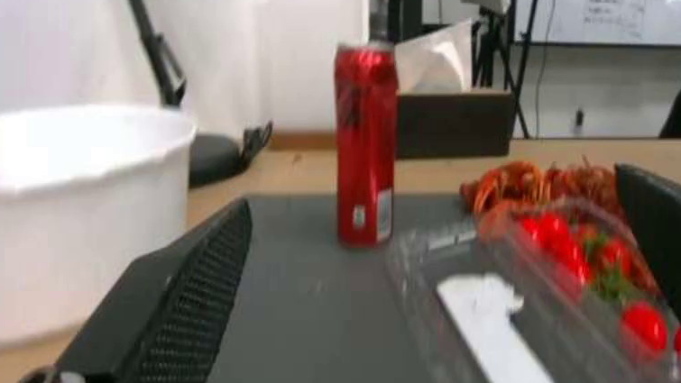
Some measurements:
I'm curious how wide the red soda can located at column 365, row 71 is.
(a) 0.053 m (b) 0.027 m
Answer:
(a) 0.053 m
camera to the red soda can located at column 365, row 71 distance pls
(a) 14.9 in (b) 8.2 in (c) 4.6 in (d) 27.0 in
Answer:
(a) 14.9 in
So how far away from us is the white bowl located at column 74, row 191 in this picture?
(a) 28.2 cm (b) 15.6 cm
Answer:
(a) 28.2 cm
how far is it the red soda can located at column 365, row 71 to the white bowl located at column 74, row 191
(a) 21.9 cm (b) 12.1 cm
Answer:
(a) 21.9 cm
